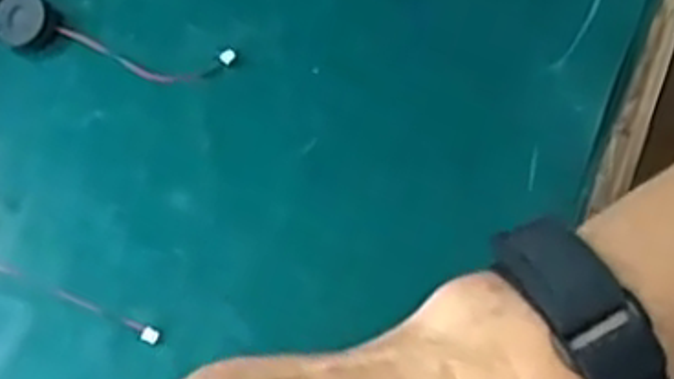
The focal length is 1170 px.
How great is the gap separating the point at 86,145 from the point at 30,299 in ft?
0.20

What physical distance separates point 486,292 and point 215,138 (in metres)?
0.14

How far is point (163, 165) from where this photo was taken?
420mm

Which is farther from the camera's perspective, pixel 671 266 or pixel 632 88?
pixel 632 88

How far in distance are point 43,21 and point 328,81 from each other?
0.11 m

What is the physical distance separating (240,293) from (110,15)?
0.12 metres

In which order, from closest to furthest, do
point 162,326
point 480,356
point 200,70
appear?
point 480,356, point 162,326, point 200,70

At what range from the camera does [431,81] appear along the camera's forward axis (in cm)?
42.8

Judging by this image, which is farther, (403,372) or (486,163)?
(486,163)

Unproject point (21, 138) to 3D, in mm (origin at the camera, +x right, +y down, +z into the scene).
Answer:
(-113, -18, 424)

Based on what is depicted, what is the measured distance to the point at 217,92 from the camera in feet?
1.41

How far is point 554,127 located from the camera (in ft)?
1.36

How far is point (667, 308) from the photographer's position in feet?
1.04

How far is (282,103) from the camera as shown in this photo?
42.7cm

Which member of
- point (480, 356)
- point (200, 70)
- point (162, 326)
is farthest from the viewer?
point (200, 70)

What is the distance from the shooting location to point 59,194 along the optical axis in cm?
41.6

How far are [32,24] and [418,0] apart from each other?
0.14m

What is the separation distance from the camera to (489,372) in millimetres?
314

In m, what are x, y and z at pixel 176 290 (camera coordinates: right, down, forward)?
(-0.054, 0.034, 0.400)

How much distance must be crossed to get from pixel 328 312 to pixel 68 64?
0.446ft

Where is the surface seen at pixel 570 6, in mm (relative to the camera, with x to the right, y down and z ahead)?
(88, -69, 440)

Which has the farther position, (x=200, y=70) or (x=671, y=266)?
(x=200, y=70)

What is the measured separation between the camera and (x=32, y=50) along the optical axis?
0.44 metres
